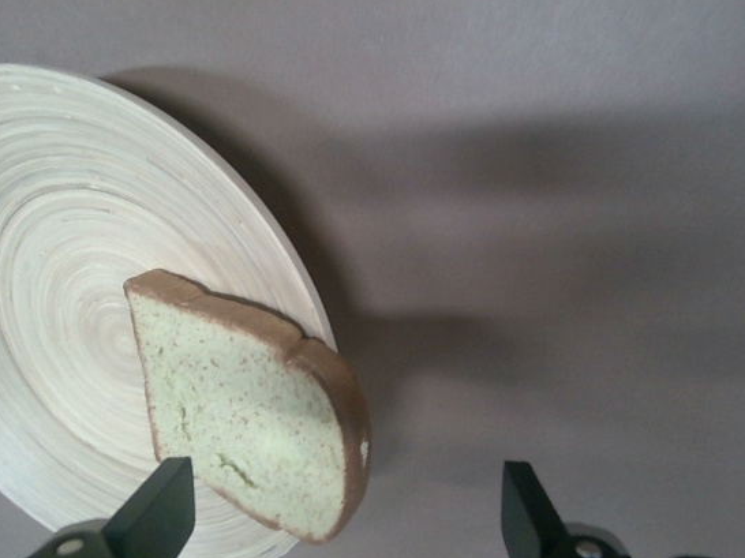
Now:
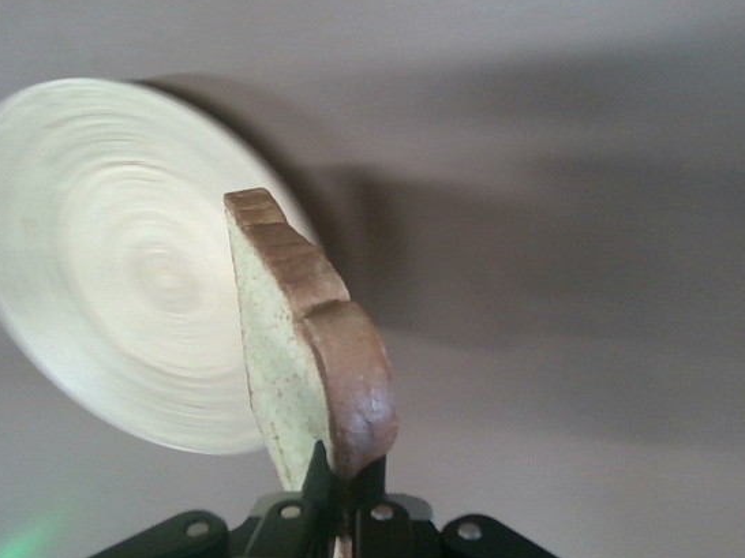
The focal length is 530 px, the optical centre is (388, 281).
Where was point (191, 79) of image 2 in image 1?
[158, 70]
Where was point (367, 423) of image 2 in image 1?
moved
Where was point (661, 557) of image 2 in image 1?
out of view
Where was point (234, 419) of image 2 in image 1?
[213, 533]
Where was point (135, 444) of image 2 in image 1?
hidden
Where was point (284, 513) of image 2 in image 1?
on the gripper
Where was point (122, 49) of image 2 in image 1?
[67, 34]
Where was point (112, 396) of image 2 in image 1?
[55, 496]
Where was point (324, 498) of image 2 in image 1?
on the gripper
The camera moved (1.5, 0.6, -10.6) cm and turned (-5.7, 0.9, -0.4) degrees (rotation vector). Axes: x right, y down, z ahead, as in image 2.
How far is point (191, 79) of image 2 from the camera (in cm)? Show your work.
Match in image 1: (158, 70)
Lens distortion: small
Without the rotation = (158, 70) rotated by (5.7, -0.9, 0.4) degrees = (139, 3)
Parallax in y = 3 - 79 = -76 px
Pixels from centre = 3 - 281 = -278 px
Depth = (focal length · move down - pixels from centre · move ahead) / parallax = (530 · 0.6 - (-278) · (-10.6)) / (-76) = (318 - 2946.8) / (-76) = -2628.8 / (-76) = 34.6 cm
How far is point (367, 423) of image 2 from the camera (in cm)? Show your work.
Match in image 1: it moved, so can't triangulate
Depth by eye ≈ 14.0 cm
